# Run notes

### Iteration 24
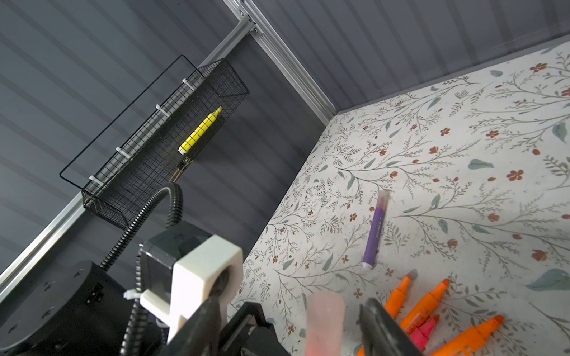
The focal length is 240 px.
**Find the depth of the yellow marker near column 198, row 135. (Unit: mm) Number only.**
494

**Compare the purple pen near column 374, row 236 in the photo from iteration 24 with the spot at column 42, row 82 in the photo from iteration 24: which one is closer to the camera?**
purple pen near column 374, row 236 in the photo from iteration 24

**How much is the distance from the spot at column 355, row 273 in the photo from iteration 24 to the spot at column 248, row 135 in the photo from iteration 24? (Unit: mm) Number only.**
478


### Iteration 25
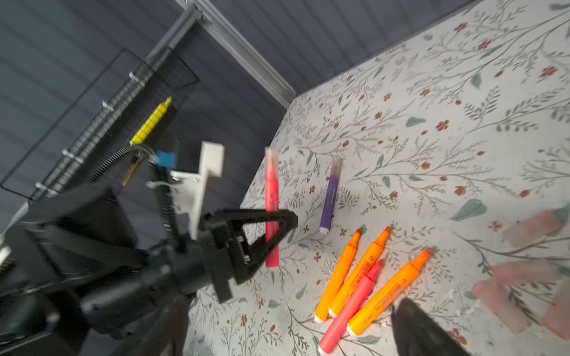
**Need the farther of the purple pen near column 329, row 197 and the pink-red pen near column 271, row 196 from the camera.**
purple pen

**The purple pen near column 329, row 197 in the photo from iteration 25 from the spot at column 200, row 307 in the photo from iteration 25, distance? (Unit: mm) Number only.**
403

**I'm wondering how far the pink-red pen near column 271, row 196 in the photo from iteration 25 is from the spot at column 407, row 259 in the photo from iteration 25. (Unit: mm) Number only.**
166

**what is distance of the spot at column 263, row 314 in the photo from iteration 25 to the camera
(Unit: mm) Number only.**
395

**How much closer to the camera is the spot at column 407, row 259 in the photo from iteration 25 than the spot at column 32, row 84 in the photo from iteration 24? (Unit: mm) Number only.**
220

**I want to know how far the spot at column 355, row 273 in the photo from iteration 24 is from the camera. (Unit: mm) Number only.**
373

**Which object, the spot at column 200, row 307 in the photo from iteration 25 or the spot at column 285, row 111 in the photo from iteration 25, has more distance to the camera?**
spot at column 285, row 111 in the photo from iteration 25

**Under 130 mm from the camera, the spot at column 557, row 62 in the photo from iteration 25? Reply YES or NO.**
NO

